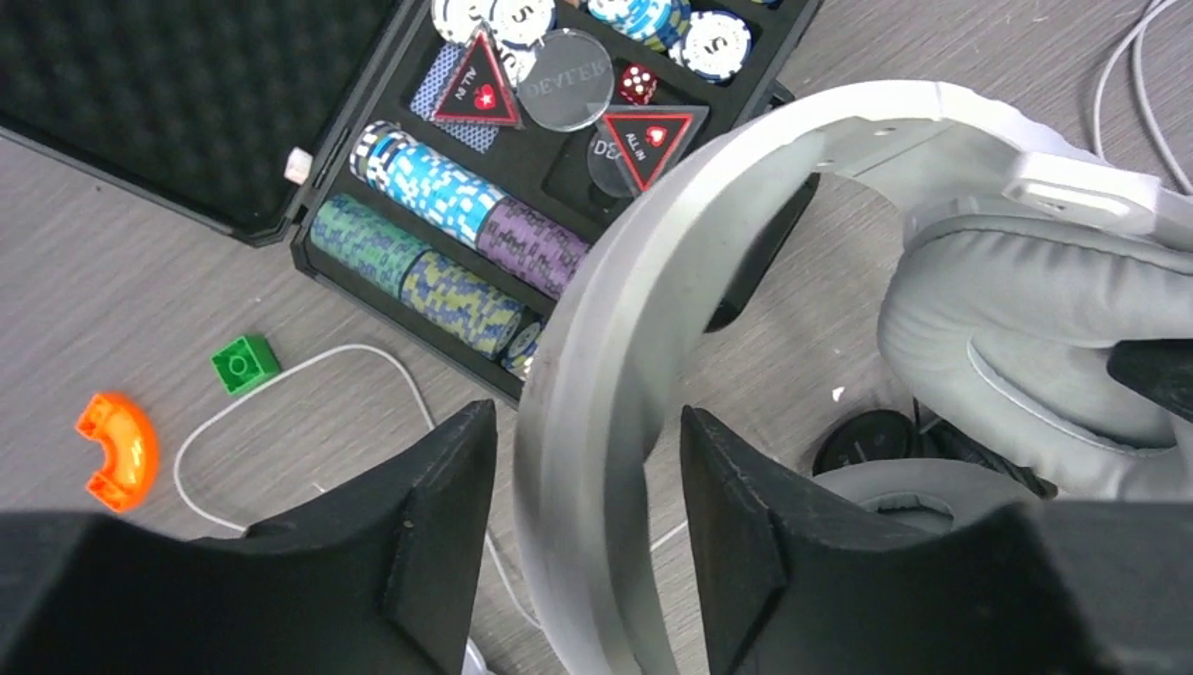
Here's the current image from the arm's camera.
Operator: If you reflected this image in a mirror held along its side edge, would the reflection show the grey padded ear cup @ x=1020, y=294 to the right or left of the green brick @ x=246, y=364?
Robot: Left.
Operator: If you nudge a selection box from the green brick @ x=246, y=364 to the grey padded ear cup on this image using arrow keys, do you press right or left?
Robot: Right.
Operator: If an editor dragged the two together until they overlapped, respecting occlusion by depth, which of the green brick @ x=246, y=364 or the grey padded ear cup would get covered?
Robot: The green brick.
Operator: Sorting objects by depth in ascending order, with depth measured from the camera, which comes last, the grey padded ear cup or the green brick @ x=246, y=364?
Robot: The green brick.
